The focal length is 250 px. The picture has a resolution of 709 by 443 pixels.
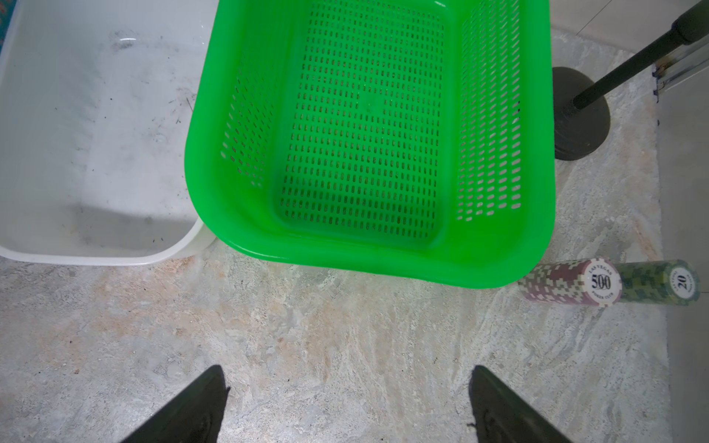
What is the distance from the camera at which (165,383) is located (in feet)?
0.744

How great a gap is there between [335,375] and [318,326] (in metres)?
0.046

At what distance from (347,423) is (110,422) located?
0.689ft

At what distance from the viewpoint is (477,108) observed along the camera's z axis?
0.260m

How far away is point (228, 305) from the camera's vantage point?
244 mm

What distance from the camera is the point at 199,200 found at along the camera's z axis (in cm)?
16.0

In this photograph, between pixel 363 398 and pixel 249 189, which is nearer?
pixel 249 189

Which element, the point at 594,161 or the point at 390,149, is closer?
the point at 390,149

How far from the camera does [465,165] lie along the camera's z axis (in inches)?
10.50

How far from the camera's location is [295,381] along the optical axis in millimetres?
239

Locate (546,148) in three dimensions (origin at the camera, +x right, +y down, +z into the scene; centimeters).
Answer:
(15.9, -6.3, 19.4)

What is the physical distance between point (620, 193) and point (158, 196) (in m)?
0.540

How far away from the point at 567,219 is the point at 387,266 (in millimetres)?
276

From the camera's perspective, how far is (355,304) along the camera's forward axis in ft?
0.845

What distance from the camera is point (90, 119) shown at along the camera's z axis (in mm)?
245

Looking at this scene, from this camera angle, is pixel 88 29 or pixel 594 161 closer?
pixel 88 29

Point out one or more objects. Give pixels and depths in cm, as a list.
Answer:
- green basket (364, 133): 28.2 cm

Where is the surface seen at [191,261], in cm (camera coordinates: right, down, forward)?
(-15.1, 2.4, 24.7)
